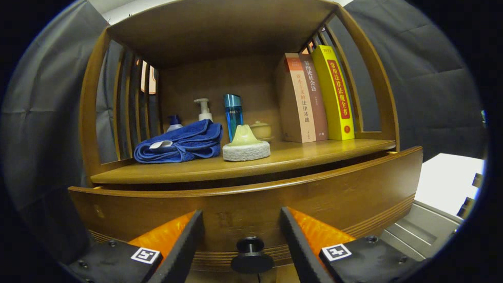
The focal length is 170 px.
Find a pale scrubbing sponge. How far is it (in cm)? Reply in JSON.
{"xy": [245, 146], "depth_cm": 26.7}
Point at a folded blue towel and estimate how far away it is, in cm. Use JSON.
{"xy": [179, 144], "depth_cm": 34.3}
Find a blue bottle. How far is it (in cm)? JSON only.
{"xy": [232, 114], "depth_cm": 54.6}
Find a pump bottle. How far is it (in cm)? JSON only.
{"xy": [203, 109], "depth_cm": 57.3}
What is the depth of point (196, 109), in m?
0.603
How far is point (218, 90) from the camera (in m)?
0.597
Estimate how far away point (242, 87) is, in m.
0.596
